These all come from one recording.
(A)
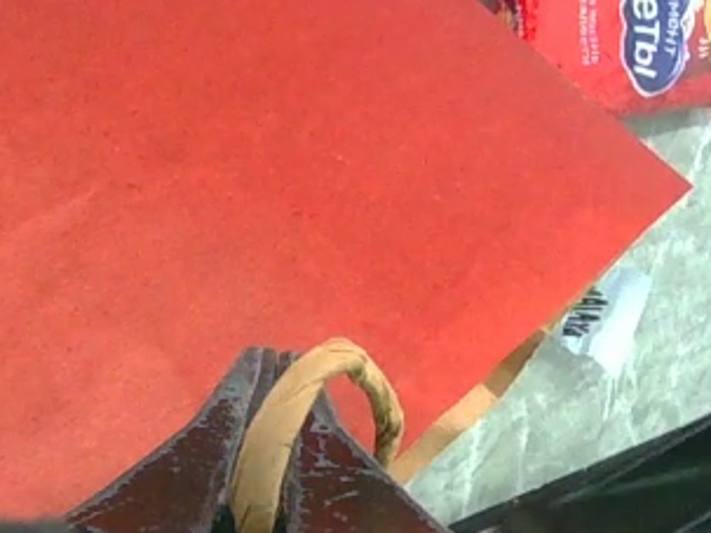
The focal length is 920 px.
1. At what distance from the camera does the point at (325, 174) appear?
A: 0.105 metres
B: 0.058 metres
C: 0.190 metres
C: 0.190 metres
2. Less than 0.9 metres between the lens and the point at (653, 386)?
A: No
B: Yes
B: Yes
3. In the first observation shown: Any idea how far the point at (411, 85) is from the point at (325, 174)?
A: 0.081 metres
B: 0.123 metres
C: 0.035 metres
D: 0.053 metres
C: 0.035 metres
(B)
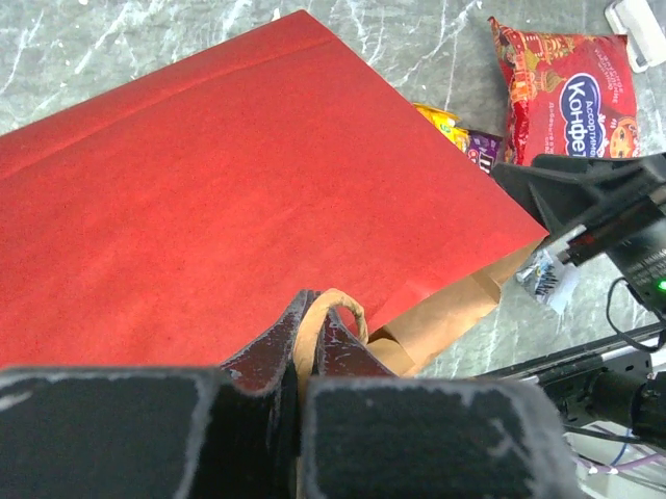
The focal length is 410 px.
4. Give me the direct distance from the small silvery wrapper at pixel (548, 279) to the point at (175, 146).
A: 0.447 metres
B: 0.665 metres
A: 0.447 metres
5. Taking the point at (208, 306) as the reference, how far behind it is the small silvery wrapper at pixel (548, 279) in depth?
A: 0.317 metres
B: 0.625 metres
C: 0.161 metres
A: 0.317 metres
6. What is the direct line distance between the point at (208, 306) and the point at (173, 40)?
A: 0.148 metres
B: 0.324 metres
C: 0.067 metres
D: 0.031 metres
B: 0.324 metres
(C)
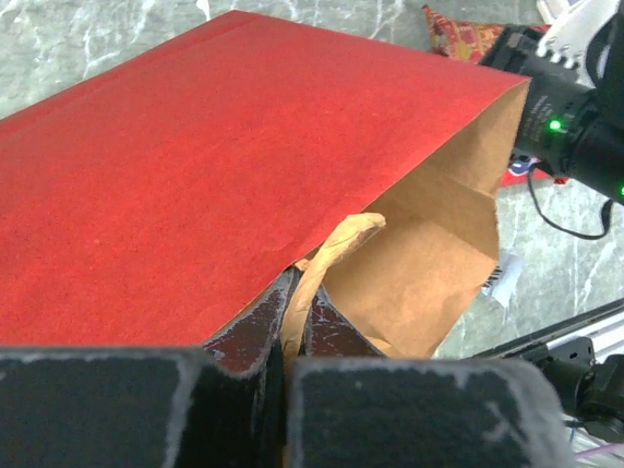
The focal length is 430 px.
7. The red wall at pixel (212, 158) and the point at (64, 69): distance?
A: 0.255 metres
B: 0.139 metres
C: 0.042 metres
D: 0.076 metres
A: 0.255 metres
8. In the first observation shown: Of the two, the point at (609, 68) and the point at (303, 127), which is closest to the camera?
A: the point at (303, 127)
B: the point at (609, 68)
A: the point at (303, 127)
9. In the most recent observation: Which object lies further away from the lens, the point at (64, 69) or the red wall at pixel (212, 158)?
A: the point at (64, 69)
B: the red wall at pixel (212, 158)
A: the point at (64, 69)
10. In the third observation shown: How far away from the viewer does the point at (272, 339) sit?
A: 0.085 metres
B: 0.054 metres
A: 0.085 metres
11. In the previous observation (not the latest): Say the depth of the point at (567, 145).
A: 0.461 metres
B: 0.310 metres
A: 0.461 metres
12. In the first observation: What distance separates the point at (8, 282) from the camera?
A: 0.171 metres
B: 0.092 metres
A: 0.171 metres
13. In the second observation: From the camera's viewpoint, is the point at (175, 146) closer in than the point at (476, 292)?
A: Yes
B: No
A: Yes
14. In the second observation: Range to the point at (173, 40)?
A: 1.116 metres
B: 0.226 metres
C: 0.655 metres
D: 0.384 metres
D: 0.384 metres
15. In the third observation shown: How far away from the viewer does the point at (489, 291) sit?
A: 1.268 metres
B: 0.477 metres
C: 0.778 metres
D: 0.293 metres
B: 0.477 metres
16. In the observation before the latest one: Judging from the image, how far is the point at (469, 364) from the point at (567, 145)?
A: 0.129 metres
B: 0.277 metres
B: 0.277 metres
